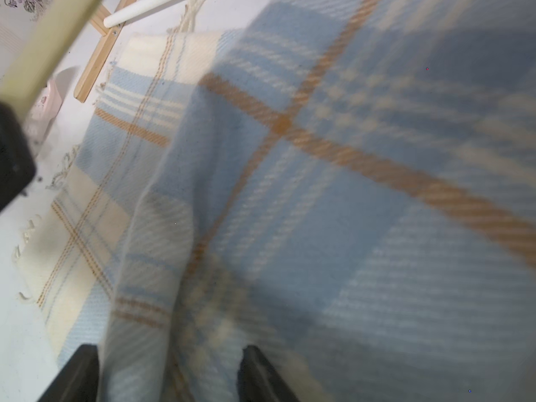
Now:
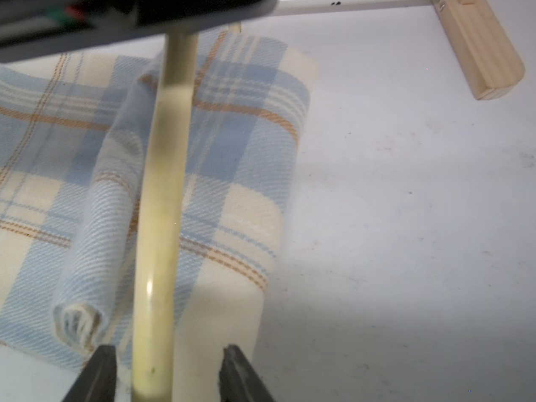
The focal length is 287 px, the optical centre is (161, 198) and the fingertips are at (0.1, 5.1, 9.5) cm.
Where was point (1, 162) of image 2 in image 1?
[99, 180]
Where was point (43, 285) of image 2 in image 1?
[89, 338]
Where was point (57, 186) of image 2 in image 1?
[125, 223]
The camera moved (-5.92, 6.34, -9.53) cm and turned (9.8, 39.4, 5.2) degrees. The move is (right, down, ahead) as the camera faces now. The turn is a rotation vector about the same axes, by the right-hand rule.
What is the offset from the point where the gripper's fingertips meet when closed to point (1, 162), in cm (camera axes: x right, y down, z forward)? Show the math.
Same point in image 1: (99, 180)
Lens distortion: small
Without the rotation = (99, 180) rotated by (-9.8, -39.4, -5.2) degrees = (-203, 258)
Shift in x = -203 - 1 = -204 px
Pixels from centre = -203 - 161 = -364 px
Depth = (focal length · move right - pixels from centre · move ahead) / shift = (287 · (-5.92) - (-364) · (-9.53)) / (-204) = (-1699.04 - 3468.92) / (-204) = -5167.96 / (-204) = 25.3 cm
Right of the camera ≈ -14.1 cm
Down from the camera ≈ -3.0 cm
Offset = (right, down, depth) - fingertips = (-14.1, -3.0, 25.3) - (0.1, 5.1, 9.5) = (-14.2, -8.1, 15.8) cm
Between the fingers? no
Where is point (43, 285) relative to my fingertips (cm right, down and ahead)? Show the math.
Same point in image 1: (89, 338)
Lens distortion: small
Without the rotation = (89, 338) rotated by (-9.8, -39.4, -5.2) degrees = (-239, 557)
Shift in x = -239 - 43 = -282 px
Pixels from centre = -239 - 161 = -400 px
Depth = (focal length · move right - pixels from centre · move ahead) / shift = (287 · (-5.92) - (-400) · (-9.53)) / (-282) = (-1699.04 - 3812) / (-282) = -5511.04 / (-282) = 19.5 cm
Right of the camera ≈ -8.0 cm
Down from the camera ≈ 5.5 cm
Offset = (right, down, depth) - fingertips = (-8.0, 5.5, 19.5) - (0.1, 5.1, 9.5) = (-8.1, 0.4, 10.0) cm
Between the fingers? no
